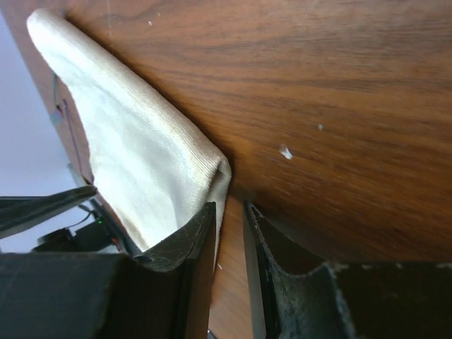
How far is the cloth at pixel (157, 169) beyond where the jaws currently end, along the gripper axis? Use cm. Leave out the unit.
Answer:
6.0
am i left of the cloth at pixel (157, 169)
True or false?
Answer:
False.
